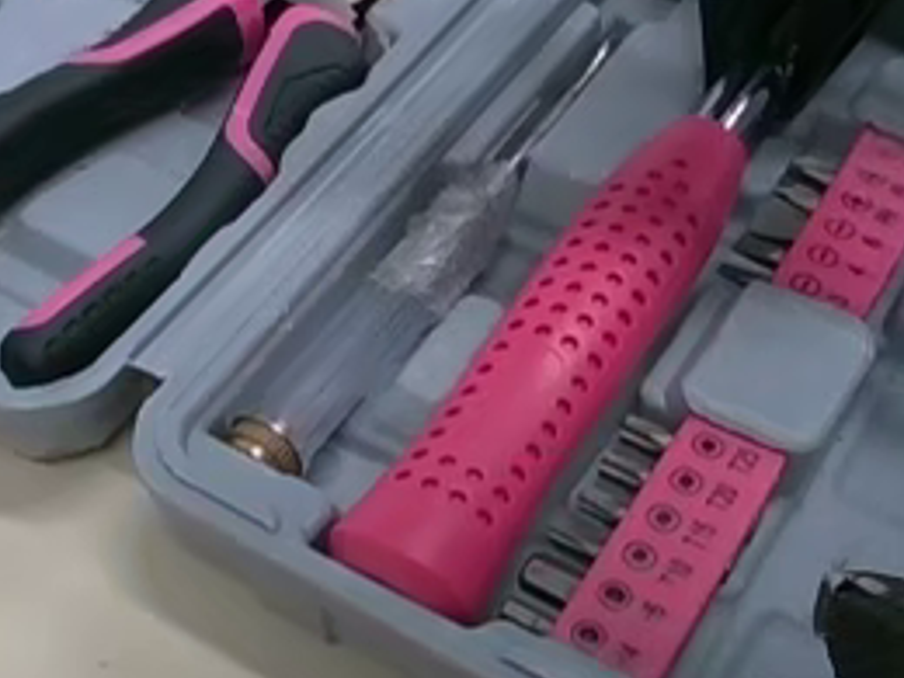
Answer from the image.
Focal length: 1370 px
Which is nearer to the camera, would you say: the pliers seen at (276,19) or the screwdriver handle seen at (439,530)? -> The screwdriver handle is nearer.
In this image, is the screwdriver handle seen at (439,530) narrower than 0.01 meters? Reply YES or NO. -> NO
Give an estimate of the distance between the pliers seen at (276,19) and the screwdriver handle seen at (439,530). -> Just about 0.133 meters.
